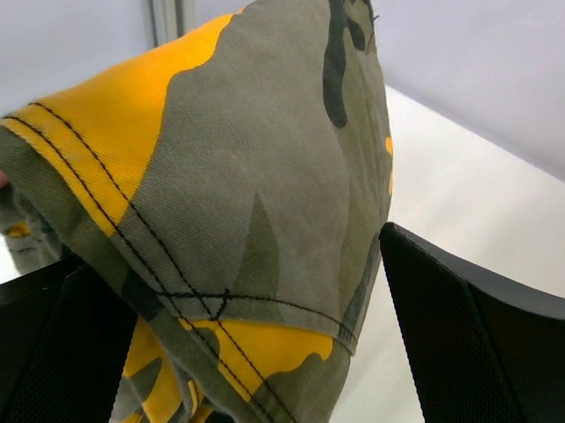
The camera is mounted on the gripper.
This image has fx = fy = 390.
- How far must the fingertips go to be at the cloth at pixel (267, 344), in meters? No need to be exact.
- 0.04 meters
- Find: distance between gripper tips and the camouflage trousers at pixel (247, 196). (Unit: meters) No need to be exact.
- 0.02 meters
